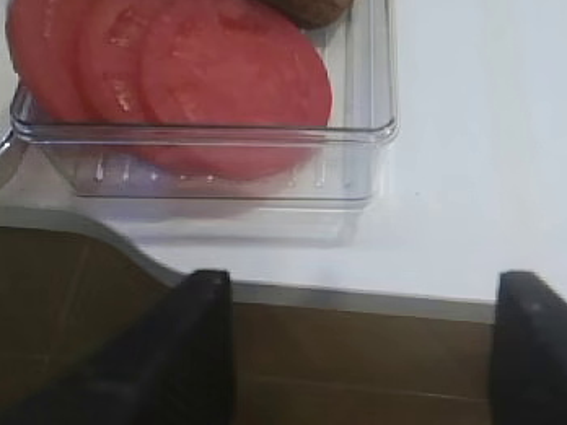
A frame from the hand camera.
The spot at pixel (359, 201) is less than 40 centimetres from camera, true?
Yep.
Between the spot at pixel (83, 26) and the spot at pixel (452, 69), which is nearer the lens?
The spot at pixel (83, 26).
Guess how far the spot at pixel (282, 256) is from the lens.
30.4 centimetres.
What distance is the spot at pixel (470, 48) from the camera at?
35.6 centimetres.
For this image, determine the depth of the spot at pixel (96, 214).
31.8 centimetres.
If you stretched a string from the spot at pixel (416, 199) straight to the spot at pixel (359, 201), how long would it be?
2.3 centimetres.
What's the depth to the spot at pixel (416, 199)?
31.4 centimetres.
